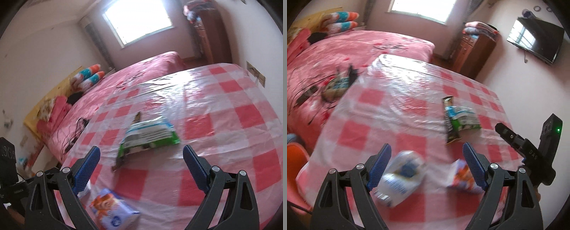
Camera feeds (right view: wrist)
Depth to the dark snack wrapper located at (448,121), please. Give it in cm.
Roughly 24.5 cm from the viewpoint.

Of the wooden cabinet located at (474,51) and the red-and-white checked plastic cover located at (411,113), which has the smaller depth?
It's the red-and-white checked plastic cover.

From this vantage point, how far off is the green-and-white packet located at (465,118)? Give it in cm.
Looks like 24.3 cm.

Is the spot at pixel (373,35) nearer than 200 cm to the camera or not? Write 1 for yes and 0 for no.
1

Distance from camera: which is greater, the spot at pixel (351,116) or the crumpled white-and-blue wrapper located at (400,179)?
The spot at pixel (351,116) is more distant.

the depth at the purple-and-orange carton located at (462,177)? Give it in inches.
The depth is 6.1 in.

